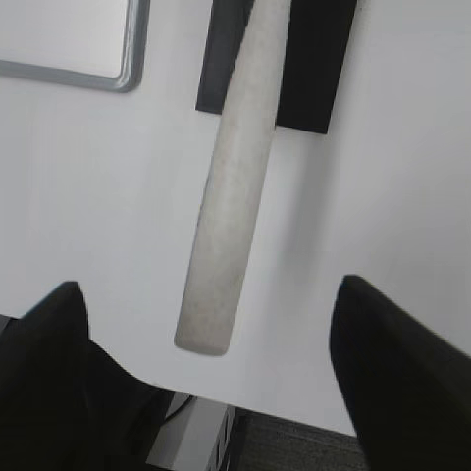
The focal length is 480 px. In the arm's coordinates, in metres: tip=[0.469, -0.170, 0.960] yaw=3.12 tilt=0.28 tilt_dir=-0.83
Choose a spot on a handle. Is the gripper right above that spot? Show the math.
Handle: pixel (228, 225)
Spot straight below the gripper: (227, 278)
Gap right in the picture: about 0.000 m
Gap up in the picture: about 0.016 m
Picture right, in the arm's axes = (cos(yaw), sin(yaw)) = (cos(3.12), sin(3.12)) = (-1.000, 0.022)
Picture up, in the arm's axes = (-sin(yaw), cos(yaw)) = (-0.022, -1.000)
Move = gap right * picture right + gap up * picture up = 0.000 * (-1.000, 0.022) + 0.016 * (-0.022, -1.000) = (0.000, -0.016) m
New position = tip + move = (0.469, -0.170) + (0.000, -0.016) = (0.469, -0.186) m
Length of the move = sqrt(0.000^2 + (-0.016)^2) = 0.016 m
Lined up (within 0.02 m)? 0.016 < 0.02, so yes
